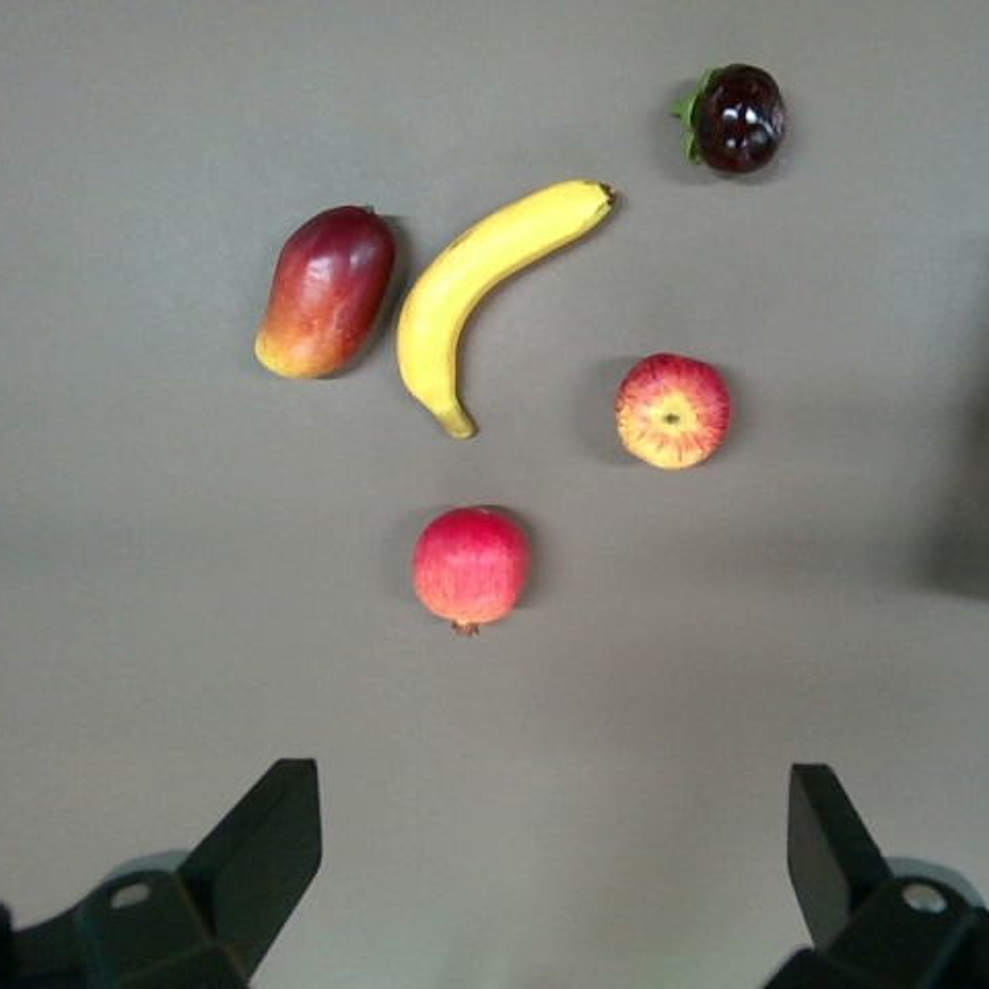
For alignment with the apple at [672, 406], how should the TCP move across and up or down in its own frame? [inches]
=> right by 2.0 inches; up by 3.6 inches
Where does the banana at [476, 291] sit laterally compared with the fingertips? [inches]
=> left by 2.8 inches
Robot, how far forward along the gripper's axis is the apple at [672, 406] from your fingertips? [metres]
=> about 0.339 metres
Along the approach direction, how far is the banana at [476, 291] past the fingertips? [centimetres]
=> about 36.3 centimetres
